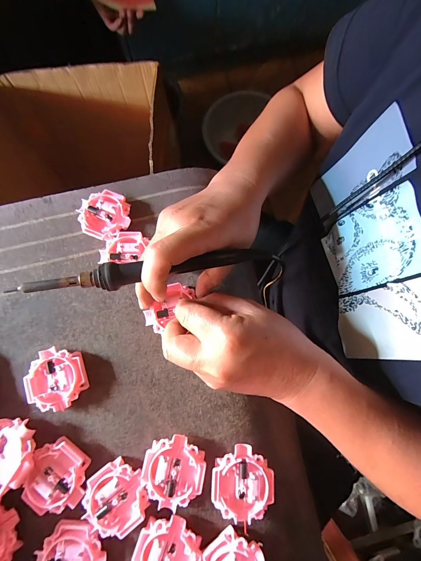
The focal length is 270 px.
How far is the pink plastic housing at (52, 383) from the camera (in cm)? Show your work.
Opposite edges: (23, 380), (88, 380)
True span ≈ 6.2 cm
Apparent span = 88 - 23 = 65 px
Depth = focal length · true span / apparent span = 270 · 6.2 / 65 = 25.8 cm
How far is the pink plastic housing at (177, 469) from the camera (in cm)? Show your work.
Opposite edges: (173, 435), (173, 513)
True span ≈ 6.8 cm
Apparent span = 513 - 435 = 78 px
Depth = focal length · true span / apparent span = 270 · 6.8 / 78 = 23.5 cm
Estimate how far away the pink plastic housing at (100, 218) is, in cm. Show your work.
Opposite edges: (77, 211), (130, 210)
True span ≈ 5.7 cm
Apparent span = √((130 - 77)² + (211 - 210)²) = 53 px
Depth = focal length · true span / apparent span = 270 · 5.7 / 53 = 29.0 cm
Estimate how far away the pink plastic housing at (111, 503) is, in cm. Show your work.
Opposite edges: (84, 518), (140, 469)
True span ≈ 6.4 cm
Apparent span = √((140 - 84)² + (518 - 469)²) = 74 px
Depth = focal length · true span / apparent span = 270 · 6.4 / 74 = 23.4 cm
